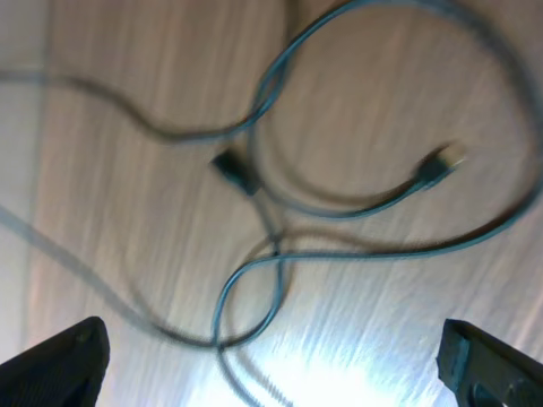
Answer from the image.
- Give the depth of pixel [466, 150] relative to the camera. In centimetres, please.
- 21.5 cm, roughly.
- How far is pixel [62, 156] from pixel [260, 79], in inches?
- Around 10.7 in, point to point.
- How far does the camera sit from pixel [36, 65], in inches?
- Depth: 16.3 in.
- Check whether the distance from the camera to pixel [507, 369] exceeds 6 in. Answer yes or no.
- no
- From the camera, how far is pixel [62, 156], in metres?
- Somewhere near 0.419 m.
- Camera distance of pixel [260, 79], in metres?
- About 0.279 m from the camera.
